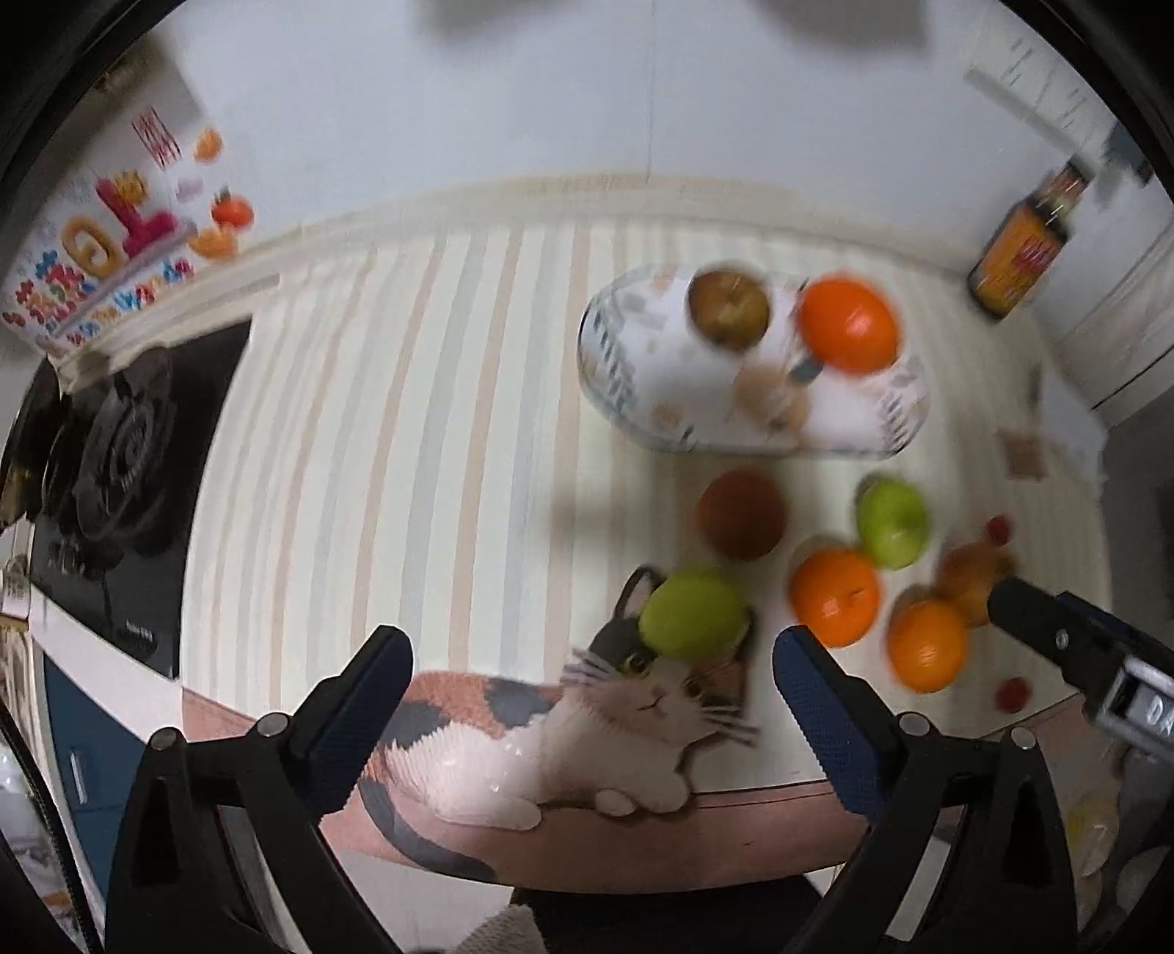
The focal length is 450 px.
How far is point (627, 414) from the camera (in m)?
0.288
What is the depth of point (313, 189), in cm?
30.1
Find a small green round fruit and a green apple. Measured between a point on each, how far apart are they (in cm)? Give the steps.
Small green round fruit: at (695, 617), depth: about 22.8 cm
Green apple: at (890, 508), depth: about 23.7 cm
Offset across the image: about 14.4 cm
Depth offset = 23.7 - 22.8 = 0.9 cm
Straight-line distance = sqrt(offset across the image^2 + depth offset^2) = sqrt(14.4^2 + 0.9^2) = 14.4 cm
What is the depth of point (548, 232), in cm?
37.1
